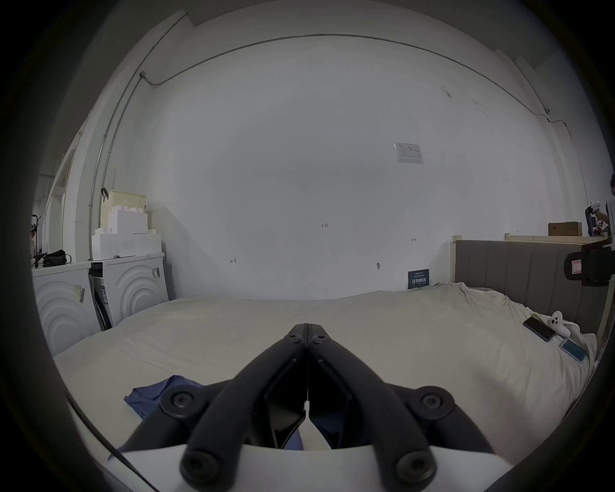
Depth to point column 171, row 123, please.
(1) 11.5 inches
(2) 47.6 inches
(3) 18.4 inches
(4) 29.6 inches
2

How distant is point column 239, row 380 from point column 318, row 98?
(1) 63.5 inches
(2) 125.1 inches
1

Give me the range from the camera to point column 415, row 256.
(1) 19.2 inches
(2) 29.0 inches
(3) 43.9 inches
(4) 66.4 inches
3

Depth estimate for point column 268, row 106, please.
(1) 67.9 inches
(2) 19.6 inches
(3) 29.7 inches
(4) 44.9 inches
4

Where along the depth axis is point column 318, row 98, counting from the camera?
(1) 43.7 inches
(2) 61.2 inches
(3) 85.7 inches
1

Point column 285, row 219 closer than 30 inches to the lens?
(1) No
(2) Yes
1

